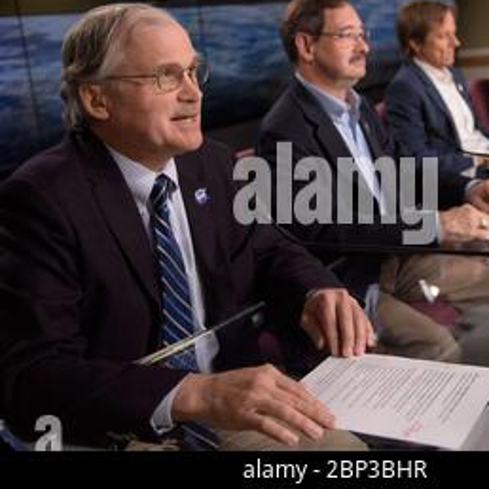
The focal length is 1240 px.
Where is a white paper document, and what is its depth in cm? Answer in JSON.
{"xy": [404, 397], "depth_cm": 155.8}
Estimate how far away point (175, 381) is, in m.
1.561
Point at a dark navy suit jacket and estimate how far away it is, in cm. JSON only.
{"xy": [118, 285], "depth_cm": 178.3}
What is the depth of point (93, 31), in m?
1.844
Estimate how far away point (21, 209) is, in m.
1.746
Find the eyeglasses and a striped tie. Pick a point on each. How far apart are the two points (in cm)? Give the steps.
Eyeglasses: at (169, 76), depth ≈ 186.4 cm
Striped tie: at (175, 300), depth ≈ 184.6 cm
Offset in the image plane ≈ 33.4 cm
Depth offset = 186.4 - 184.6 = 1.8 cm
Total distance = √(offset in the image plane² + depth offset²) = √(33.4² + 1.8²) = 33.4 cm
